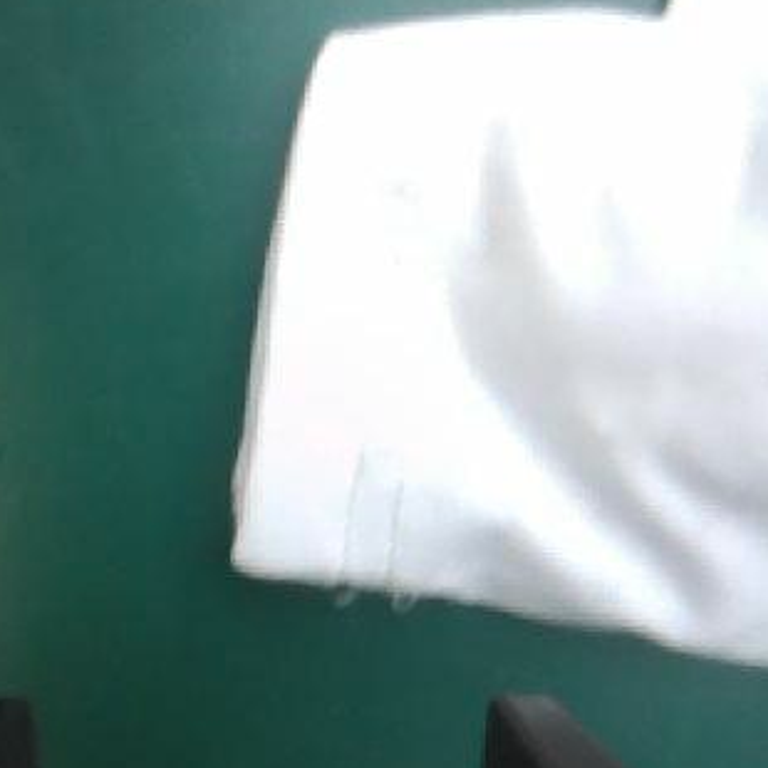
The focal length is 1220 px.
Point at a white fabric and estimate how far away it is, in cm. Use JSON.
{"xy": [657, 323], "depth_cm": 15.7}
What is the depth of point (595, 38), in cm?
15.7
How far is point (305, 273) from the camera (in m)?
0.16
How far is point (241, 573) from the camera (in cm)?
17.2
